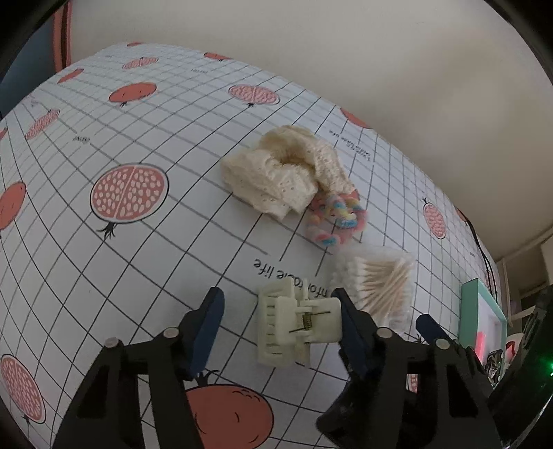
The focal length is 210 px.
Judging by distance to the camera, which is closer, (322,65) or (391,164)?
(391,164)

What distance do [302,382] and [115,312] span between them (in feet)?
0.425

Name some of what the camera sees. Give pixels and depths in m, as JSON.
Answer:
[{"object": "hair clip", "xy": [297, 326], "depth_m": 0.105}]

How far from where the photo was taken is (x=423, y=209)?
254 mm

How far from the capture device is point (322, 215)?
0.544ft

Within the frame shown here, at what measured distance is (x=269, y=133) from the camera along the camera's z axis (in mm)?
168

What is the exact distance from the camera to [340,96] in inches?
13.85

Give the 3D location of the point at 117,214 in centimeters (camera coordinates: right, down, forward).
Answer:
(-11.7, -1.7, 12.5)

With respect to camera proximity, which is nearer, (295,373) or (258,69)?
(295,373)

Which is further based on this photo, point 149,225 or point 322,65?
point 322,65

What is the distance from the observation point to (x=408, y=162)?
0.303 metres

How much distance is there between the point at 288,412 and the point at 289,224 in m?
0.140

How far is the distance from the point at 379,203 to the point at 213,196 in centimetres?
17.7

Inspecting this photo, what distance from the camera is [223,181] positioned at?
16.5 centimetres

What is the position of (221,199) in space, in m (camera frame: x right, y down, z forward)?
(-0.042, -0.029, 0.157)

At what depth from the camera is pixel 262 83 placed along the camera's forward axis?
269 millimetres

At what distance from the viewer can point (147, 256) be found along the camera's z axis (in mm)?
121

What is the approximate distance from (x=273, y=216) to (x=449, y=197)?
0.492 metres
